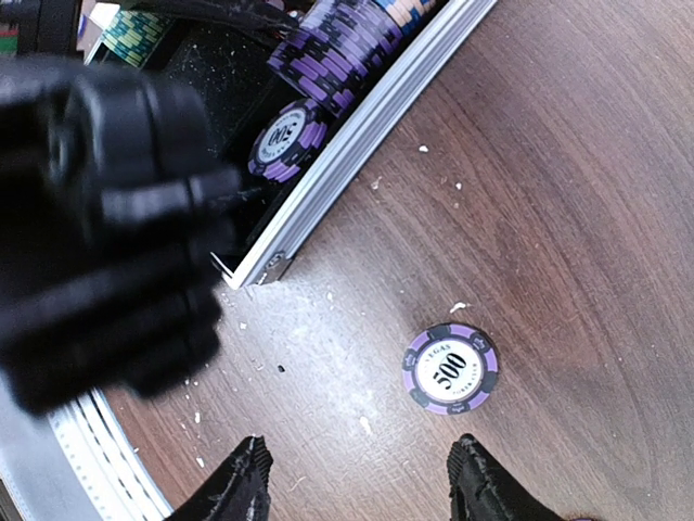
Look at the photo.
In camera coordinates, point (320,137) has a depth of 13.3 centimeters.
Looking at point (270,342) and point (244,484), the one further back is point (270,342).
The 3D distance between point (328,388) and point (244,484) comes to 9.3 centimeters.
In camera coordinates, point (101,406) has a depth of 22.4 centimeters.
The estimated distance from point (385,450) to point (101,406) is 22.4 centimeters.
